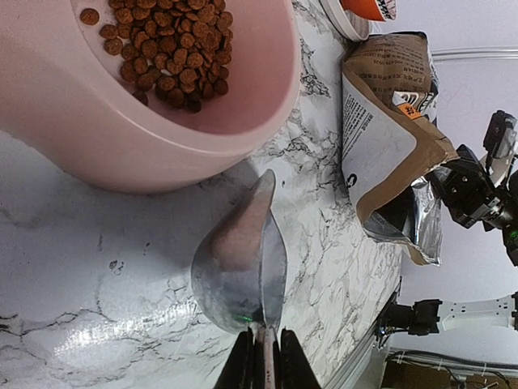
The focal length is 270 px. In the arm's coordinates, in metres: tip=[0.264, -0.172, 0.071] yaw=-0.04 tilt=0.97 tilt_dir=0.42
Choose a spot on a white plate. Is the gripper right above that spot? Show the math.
White plate: at (346, 18)
Spot straight below the gripper: (165, 296)
Gap right in the picture ≈ 0.229 m
Gap up in the picture ≈ 0.270 m
Picture right, in the arm's axes = (cos(yaw), sin(yaw)) = (cos(-0.04), sin(-0.04)) = (0.999, -0.040)
Picture up, in the arm's axes = (-sin(yaw), cos(yaw)) = (0.040, 0.999)
Move = gap right * picture right + gap up * picture up = 0.229 * (0.999, -0.040) + 0.270 * (0.040, 0.999) = (0.240, 0.261) m
Goal = tip + move = (0.264, -0.172) + (0.240, 0.261) = (0.504, 0.089) m
Distance to move = sqrt(0.240^2 + 0.261^2) = 0.355 m
Lined up (within 0.02 m)? 0.355 >= 0.02, so no
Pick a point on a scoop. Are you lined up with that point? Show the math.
Scoop: at (238, 271)
Spot straight below the gripper: (165, 296)
Gap right in the picture ≈ -0.001 m
Gap up in the picture ≈ 0.026 m
Picture right, in the arm's axes = (cos(yaw), sin(yaw)) = (cos(-0.04), sin(-0.04)) = (0.999, -0.040)
Picture up, in the arm's axes = (-sin(yaw), cos(yaw)) = (0.040, 0.999)
Move = gap right * picture right + gap up * picture up = -0.001 * (0.999, -0.040) + 0.026 * (0.040, 0.999) = (0.000, 0.026) m
Goal = tip + move = (0.264, -0.172) + (0.000, 0.026) = (0.264, -0.146) m
Distance to move = sqrt(0.000^2 + 0.026^2) = 0.026 m
Lined up (within 0.02 m)? 0.026 >= 0.02, so no
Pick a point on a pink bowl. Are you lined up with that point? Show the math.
Pink bowl: at (67, 104)
Spot straight below the gripper: (165, 296)
Gap right in the picture ≈ -0.056 m
Gap up in the picture ≈ 0.083 m
Picture right, in the arm's axes = (cos(yaw), sin(yaw)) = (cos(-0.04), sin(-0.04)) = (0.999, -0.040)
Picture up, in the arm's axes = (-sin(yaw), cos(yaw)) = (0.040, 0.999)
Move = gap right * picture right + gap up * picture up = -0.056 * (0.999, -0.040) + 0.083 * (0.040, 0.999) = (-0.053, 0.085) m
Goal = tip + move = (0.264, -0.172) + (-0.053, 0.085) = (0.211, -0.087) m
Distance to move = sqrt((-0.053)^2 + 0.085^2) = 0.100 m
Lined up (within 0.02 m)? 0.100 >= 0.02, so no
